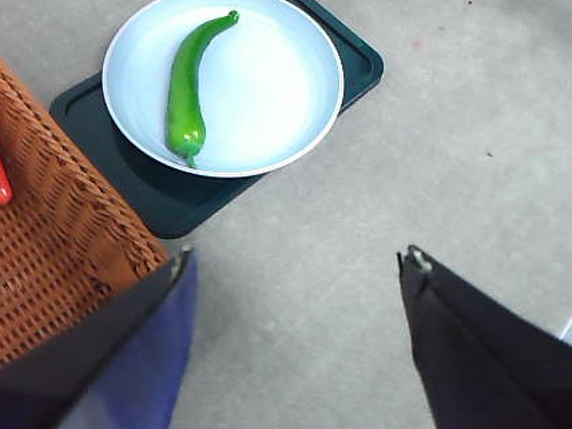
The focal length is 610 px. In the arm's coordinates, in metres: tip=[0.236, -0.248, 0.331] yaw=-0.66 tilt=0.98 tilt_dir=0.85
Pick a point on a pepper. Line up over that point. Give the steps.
Pepper: pixel (186, 86)
Spot straight below the gripper: below the picture
Error right in the picture ~ -0.072 m
Error up in the picture ~ 0.286 m
Picture right, in the arm's axes = (cos(yaw), sin(yaw)) = (cos(-0.66), sin(-0.66)) = (0.790, -0.613)
Picture up, in the arm's axes = (-sin(yaw), cos(yaw)) = (0.613, 0.790)
Move = error right * picture right + error up * picture up = -0.072 * (0.790, -0.613) + 0.286 * (0.613, 0.790) = (0.118, 0.270) m
Goal = tip + move = (0.236, -0.248) + (0.118, 0.270) = (0.354, 0.022) m
Distance to move = sqrt(0.118**2 + 0.270**2) = 0.295 m
Lined up before moving (within 0.02 m)? 0.295 >= 0.02, so no
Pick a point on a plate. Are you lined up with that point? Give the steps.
Plate: pixel (298, 78)
Spot straight below the gripper: below the picture
Error right in the picture ~ 0.024 m
Error up in the picture ~ 0.323 m
Picture right, in the arm's axes = (cos(yaw), sin(yaw)) = (cos(-0.66), sin(-0.66)) = (0.790, -0.613)
Picture up, in the arm's axes = (-sin(yaw), cos(yaw)) = (0.613, 0.790)
Move = error right * picture right + error up * picture up = 0.024 * (0.790, -0.613) + 0.323 * (0.613, 0.790) = (0.217, 0.240) m
Goal = tip + move = (0.236, -0.248) + (0.217, 0.240) = (0.453, -0.008) m
Distance to move = sqrt(0.217**2 + 0.240**2) = 0.324 m
Lined up (within 0.02 m)? 0.324 >= 0.02, so no
